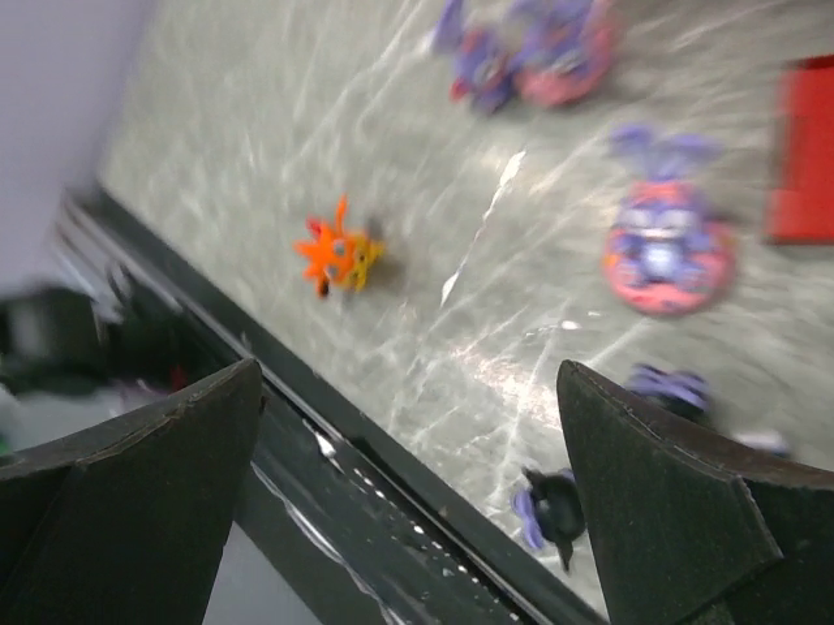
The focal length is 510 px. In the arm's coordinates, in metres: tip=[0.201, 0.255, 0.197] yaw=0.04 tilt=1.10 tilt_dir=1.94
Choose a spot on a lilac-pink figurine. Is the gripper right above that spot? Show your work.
Lilac-pink figurine: pixel (670, 259)
Where the gripper would land: (588, 373)
Error right in the picture: about 0.051 m
Error up in the picture: about 0.057 m
Picture right, in the arm's axes = (cos(yaw), sin(yaw)) = (cos(0.04), sin(0.04)) = (0.999, 0.040)
Picture up, in the arm's axes = (-sin(yaw), cos(yaw)) = (-0.040, 0.999)
Move = error right * picture right + error up * picture up = 0.051 * (0.999, 0.040) + 0.057 * (-0.040, 0.999) = (0.049, 0.059) m
New position = tip + move = (0.201, 0.255) + (0.049, 0.059) = (0.250, 0.314) m
Distance to move = sqrt(0.049^2 + 0.059^2) = 0.077 m
Lined up (within 0.02 m)? 0.077 >= 0.02, so no
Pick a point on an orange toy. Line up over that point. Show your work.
Orange toy: pixel (340, 254)
Where the gripper would land: (588, 373)
Error right in the picture: about -0.140 m
Error up in the picture: about 0.078 m
Picture right, in the arm's axes = (cos(yaw), sin(yaw)) = (cos(0.04), sin(0.04)) = (0.999, 0.040)
Picture up, in the arm's axes = (-sin(yaw), cos(yaw)) = (-0.040, 0.999)
Move = error right * picture right + error up * picture up = -0.140 * (0.999, 0.040) + 0.078 * (-0.040, 0.999) = (-0.143, 0.072) m
New position = tip + move = (0.201, 0.255) + (-0.143, 0.072) = (0.058, 0.327) m
Distance to move = sqrt((-0.143)^2 + 0.072^2) = 0.160 m
Lined up before the move (within 0.02 m)? 0.160 >= 0.02, so no
